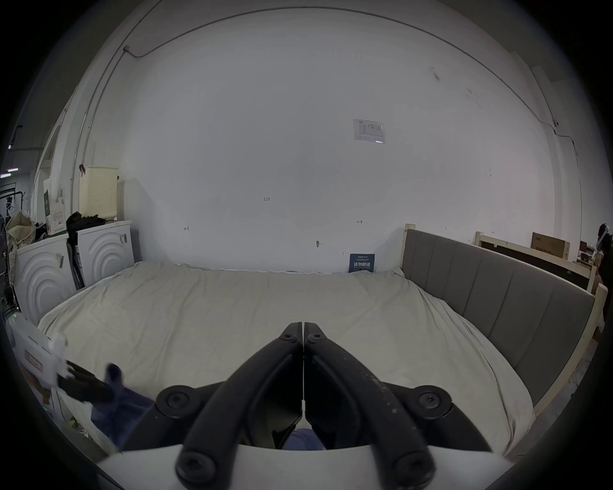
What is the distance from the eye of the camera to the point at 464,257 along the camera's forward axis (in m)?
0.542

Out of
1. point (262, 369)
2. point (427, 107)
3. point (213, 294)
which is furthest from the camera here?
point (427, 107)

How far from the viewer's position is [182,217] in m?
1.171

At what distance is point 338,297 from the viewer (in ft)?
2.628

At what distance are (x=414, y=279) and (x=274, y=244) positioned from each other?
0.905 metres

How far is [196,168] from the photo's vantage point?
1097mm

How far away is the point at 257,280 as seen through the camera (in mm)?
978

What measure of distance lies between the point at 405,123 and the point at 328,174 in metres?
0.743

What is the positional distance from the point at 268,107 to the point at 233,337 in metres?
1.350

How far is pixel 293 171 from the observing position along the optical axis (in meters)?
1.107

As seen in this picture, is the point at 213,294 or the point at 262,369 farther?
the point at 213,294

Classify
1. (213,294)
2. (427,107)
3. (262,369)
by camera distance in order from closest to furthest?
(262,369)
(213,294)
(427,107)

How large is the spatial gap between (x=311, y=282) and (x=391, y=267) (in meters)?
0.635

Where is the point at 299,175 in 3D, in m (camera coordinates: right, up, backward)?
(-0.046, 0.452, -1.111)

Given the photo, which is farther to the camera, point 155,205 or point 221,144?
point 155,205

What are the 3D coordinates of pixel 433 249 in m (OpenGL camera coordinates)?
(0.636, -0.022, -0.769)

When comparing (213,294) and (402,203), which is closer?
(213,294)

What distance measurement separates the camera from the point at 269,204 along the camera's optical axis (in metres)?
1.149

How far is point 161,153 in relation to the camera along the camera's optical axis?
1061mm

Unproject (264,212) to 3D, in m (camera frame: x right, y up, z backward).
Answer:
(-0.280, 0.215, -1.161)

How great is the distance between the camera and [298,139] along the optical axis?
1.062 m

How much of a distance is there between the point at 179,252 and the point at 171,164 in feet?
2.360

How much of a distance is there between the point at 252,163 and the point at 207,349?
3.571ft
